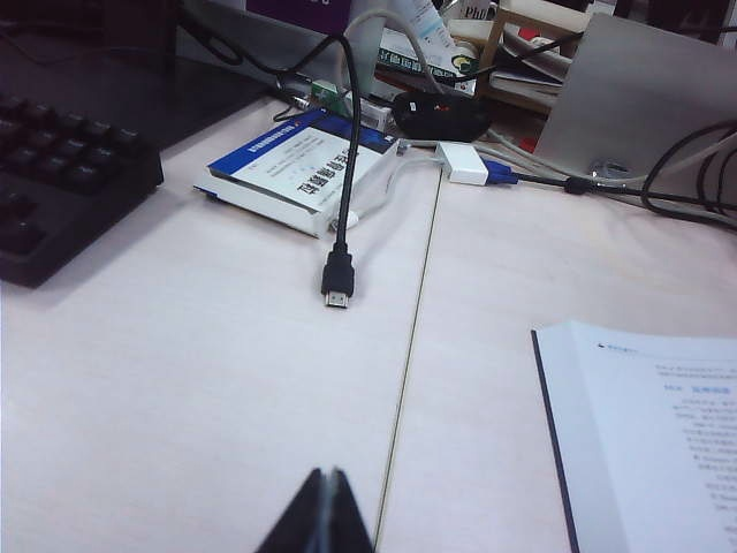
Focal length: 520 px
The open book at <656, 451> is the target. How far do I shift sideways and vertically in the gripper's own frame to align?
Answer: 156 millimetres right, 137 millimetres down.
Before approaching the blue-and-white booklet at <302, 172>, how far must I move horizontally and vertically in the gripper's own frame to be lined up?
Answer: 54 millimetres left, 48 millimetres down.
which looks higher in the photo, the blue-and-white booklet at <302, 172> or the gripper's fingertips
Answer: The blue-and-white booklet at <302, 172>.
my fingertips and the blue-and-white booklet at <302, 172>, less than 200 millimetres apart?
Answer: No.
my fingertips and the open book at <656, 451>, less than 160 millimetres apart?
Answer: No.
